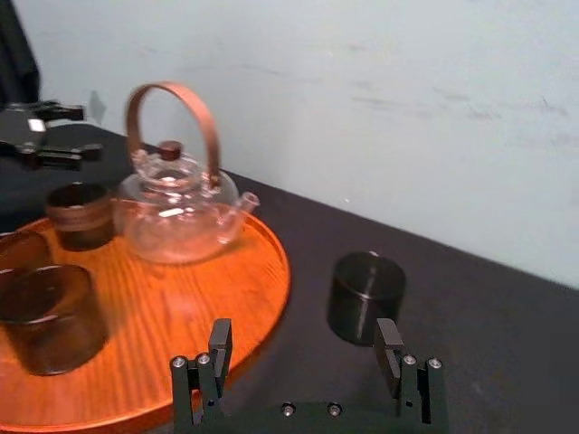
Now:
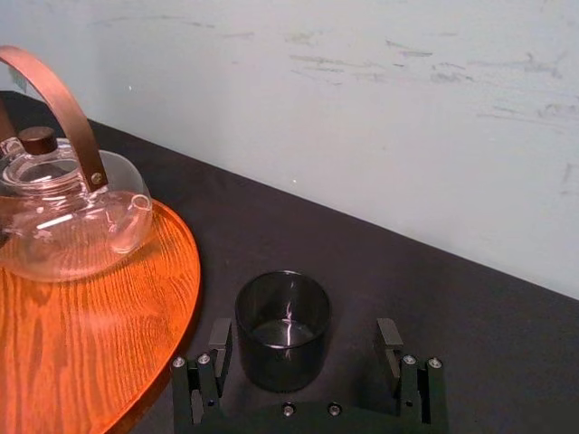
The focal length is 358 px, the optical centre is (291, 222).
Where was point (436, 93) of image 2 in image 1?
[472, 127]
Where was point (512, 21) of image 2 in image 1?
[530, 76]
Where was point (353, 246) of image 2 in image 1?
[402, 249]
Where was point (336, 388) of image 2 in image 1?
[407, 344]
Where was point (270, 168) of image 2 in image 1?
[325, 189]
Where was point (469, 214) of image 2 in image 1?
[498, 224]
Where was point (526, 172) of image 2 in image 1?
[545, 188]
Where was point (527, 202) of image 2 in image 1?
[547, 213]
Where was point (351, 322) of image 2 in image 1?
[410, 301]
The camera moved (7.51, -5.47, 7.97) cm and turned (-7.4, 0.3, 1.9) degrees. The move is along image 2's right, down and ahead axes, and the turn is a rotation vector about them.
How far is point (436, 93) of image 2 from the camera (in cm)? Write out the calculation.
Match in image 1: (472, 127)
Lens distortion: small
Corrected for the turn = (472, 127) rotated by (7.4, -0.3, -1.9) degrees = (474, 69)
Parallax in x = 474 − 436 = 38 px
Pixels from centre = 474 − 291 = 183 px
Depth = (focal length × move right − pixels from centre × move ahead) / parallax = (358 × 7.51 − 183 × 7.97) / 38 = (2688.58 − 1458.51) / 38 = 1230.07 / 38 = 32.4 cm
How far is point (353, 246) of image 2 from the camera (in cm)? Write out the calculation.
Match in image 1: (402, 249)
Lens distortion: small
Corrected for the turn = (402, 249) rotated by (7.4, -0.3, -1.9) degrees = (400, 199)
Parallax in x = 400 − 353 = 47 px
Pixels from centre = 400 − 291 = 109 px
Depth = (focal length × move right − pixels from centre × move ahead) / parallax = (358 × 7.51 − 109 × 7.97) / 47 = (2688.58 − 868.73) / 47 = 1819.85 / 47 = 38.7 cm
